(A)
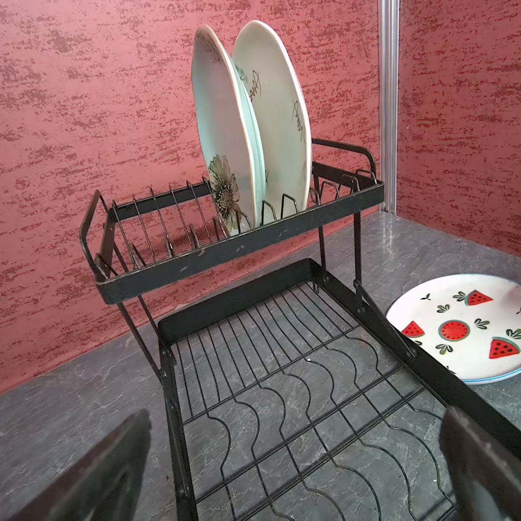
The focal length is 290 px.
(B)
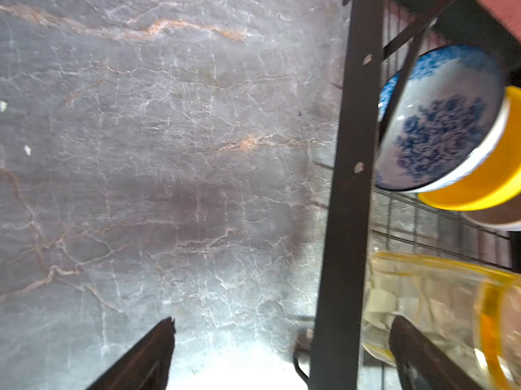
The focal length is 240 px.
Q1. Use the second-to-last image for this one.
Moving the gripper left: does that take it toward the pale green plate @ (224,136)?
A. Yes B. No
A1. A

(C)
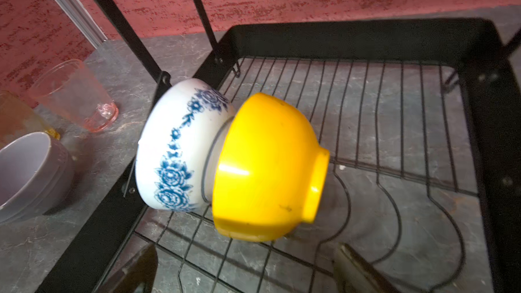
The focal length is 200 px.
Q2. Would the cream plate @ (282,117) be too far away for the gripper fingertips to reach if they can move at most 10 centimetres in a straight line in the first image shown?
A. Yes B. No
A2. A

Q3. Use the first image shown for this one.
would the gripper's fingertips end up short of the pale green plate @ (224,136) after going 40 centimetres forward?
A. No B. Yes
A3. A

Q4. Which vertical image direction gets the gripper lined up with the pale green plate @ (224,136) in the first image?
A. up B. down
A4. A

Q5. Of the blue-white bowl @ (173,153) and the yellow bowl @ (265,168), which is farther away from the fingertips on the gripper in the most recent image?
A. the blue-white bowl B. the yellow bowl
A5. A

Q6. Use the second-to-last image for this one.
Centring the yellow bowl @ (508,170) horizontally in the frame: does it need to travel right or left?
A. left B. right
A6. A

